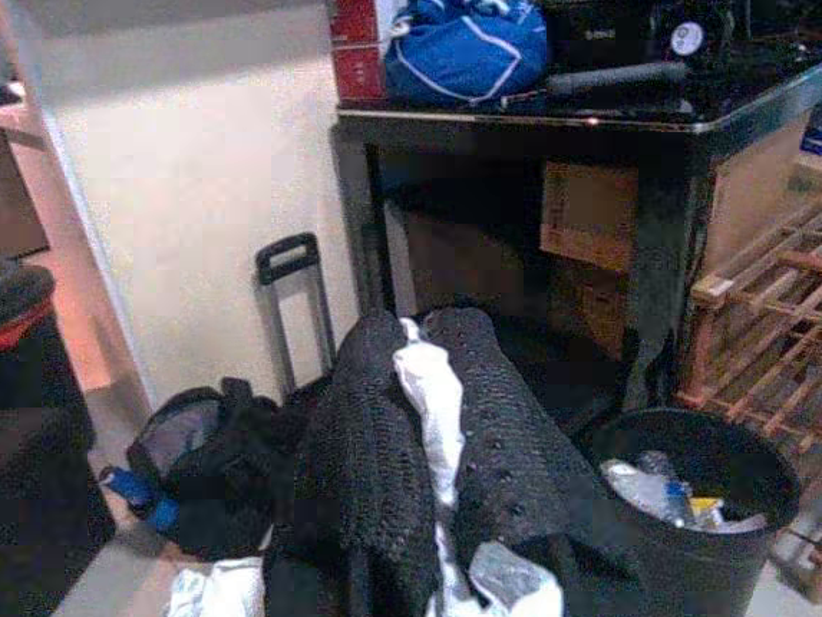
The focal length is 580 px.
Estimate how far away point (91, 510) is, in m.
1.004
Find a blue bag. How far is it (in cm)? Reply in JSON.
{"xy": [464, 33], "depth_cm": 93.8}
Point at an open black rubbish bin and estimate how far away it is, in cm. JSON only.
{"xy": [686, 501], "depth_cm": 80.9}
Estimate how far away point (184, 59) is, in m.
1.009
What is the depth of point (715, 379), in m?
0.856
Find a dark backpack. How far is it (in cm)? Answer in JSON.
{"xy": [213, 465], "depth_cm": 88.1}
